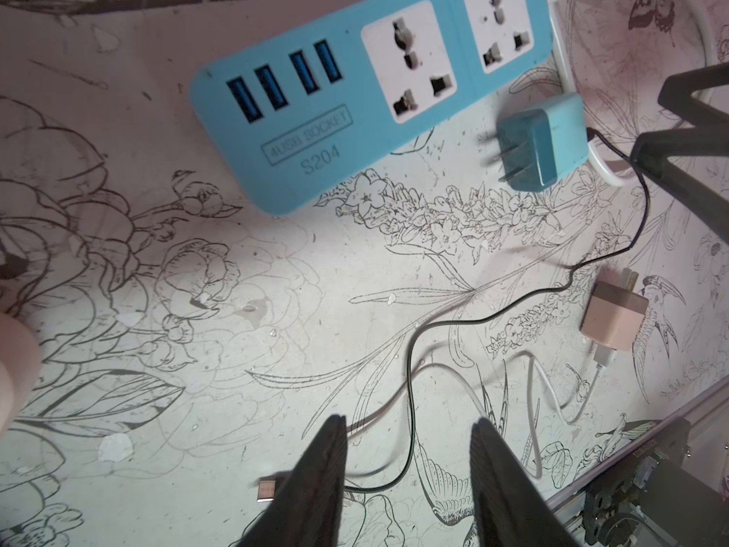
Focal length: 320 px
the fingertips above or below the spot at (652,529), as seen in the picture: above
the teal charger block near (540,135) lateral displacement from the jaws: right by 7.0 cm
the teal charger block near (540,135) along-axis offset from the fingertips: 12.0 cm
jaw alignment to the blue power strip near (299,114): left by 3.9 cm, up by 7.7 cm
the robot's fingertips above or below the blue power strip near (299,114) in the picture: below
